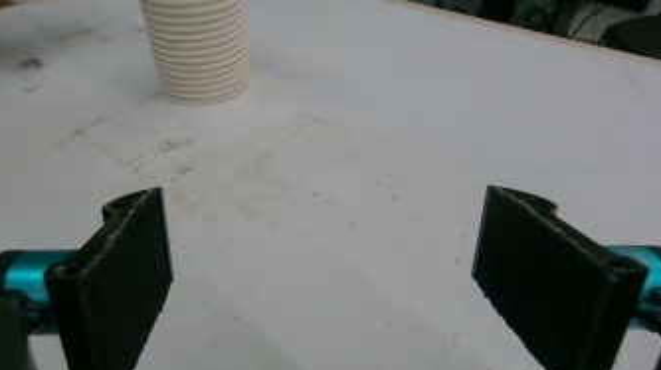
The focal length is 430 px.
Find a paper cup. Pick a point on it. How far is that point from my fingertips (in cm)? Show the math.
Where the fingertips would meet: at (322, 262), depth ≈ 11.2 cm
Paper cup: at (194, 26), depth ≈ 28.8 cm
Ahead = object depth − fingertip depth = 28.8 − 11.2 = 17.6 cm
Right of the fingertips ≈ -7.2 cm
Down from the fingertips ≈ -14.8 cm
Total distance = √(ahead² + right² + down²) = √(17.6² + (-7.2)² + (-14.8)²) = 24.1 cm
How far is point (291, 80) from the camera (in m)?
0.35
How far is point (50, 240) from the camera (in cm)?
22.6
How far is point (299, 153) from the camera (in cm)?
27.5
